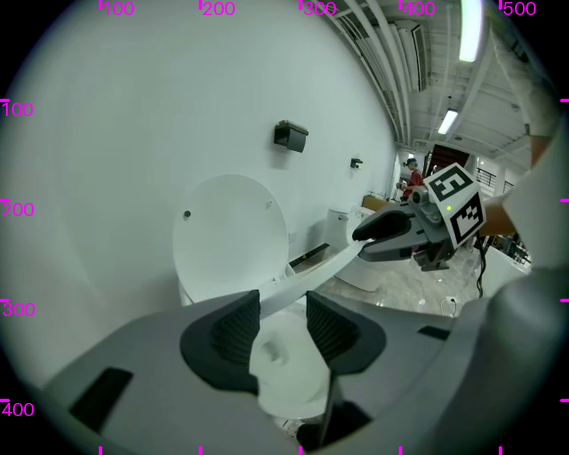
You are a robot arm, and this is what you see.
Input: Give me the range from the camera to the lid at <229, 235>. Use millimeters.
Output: 381
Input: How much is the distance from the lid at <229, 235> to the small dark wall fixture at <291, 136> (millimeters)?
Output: 591
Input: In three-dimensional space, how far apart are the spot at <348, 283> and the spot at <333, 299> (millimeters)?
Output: 1257
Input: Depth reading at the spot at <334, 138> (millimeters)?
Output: 1019
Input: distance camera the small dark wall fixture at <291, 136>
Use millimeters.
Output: 625
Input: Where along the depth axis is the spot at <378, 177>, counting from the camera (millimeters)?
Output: 2393
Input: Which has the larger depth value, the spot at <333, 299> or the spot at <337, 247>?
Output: spot at <337, 247>
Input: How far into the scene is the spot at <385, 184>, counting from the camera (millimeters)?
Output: 3094
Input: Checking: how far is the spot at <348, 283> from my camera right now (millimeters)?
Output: 1095
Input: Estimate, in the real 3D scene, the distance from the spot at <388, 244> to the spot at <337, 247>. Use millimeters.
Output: 995
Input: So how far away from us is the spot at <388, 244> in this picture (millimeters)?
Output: 158
